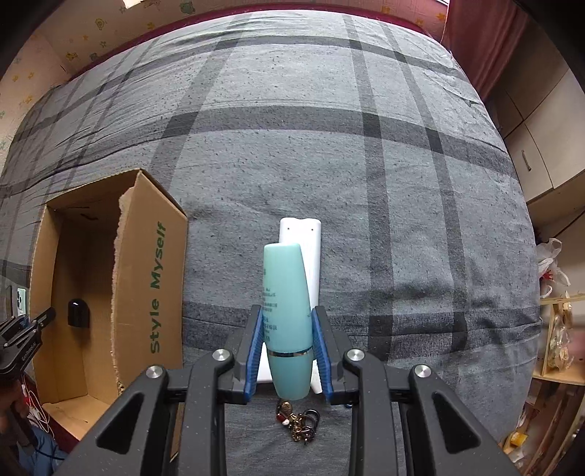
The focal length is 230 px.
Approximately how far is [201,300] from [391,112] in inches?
15.49

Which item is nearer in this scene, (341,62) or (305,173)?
(305,173)

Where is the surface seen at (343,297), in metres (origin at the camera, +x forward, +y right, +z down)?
(0.234, 0.059, 0.047)

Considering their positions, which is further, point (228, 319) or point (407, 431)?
point (228, 319)

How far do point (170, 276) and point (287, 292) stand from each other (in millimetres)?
167

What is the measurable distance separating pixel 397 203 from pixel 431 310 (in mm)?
138

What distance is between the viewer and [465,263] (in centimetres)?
23.3

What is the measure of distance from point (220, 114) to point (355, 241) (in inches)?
11.00

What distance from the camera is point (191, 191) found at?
26.6 cm

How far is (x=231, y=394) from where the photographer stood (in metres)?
0.066

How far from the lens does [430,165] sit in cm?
26.8

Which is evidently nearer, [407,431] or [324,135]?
[407,431]

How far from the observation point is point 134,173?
0.532 feet

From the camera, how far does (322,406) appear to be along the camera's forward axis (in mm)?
210

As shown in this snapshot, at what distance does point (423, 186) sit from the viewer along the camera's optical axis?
260 mm

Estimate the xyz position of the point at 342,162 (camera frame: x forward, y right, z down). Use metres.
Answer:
(0.271, 0.069, -0.119)

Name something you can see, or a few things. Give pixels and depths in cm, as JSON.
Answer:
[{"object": "teal bottle", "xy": [286, 315], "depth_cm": 10.4}, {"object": "grey plaid bed", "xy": [366, 183], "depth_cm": 26.4}, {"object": "open cardboard box", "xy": [146, 278], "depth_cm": 17.2}, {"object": "white remote", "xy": [311, 249], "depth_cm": 23.7}]

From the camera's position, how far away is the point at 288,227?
24.5 centimetres
